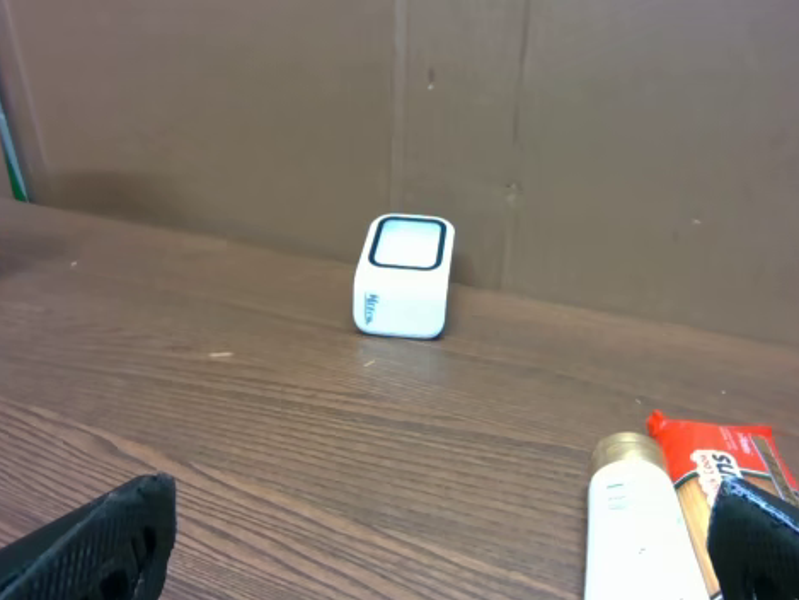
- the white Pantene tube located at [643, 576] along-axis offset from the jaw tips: 0.11 m
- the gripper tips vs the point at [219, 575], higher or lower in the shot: higher
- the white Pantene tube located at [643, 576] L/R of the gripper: right
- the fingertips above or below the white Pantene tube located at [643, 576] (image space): above
